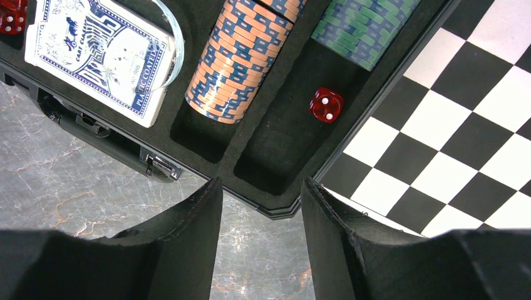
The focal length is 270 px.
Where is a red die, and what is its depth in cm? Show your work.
Location: (327, 103)
Opposite edges: (312, 98), (340, 112)
Apparent span = sqrt((340 - 312)**2 + (112 - 98)**2) = 31 px
Physical span ~ 2.0 cm
Distance from the camera = focal length * physical span / apparent span = 270 * 2.0 / 31 = 17.4 cm
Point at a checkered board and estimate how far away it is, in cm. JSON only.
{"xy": [430, 170], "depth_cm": 22.5}
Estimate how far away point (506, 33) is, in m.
0.180
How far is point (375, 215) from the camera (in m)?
0.250
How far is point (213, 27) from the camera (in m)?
0.158
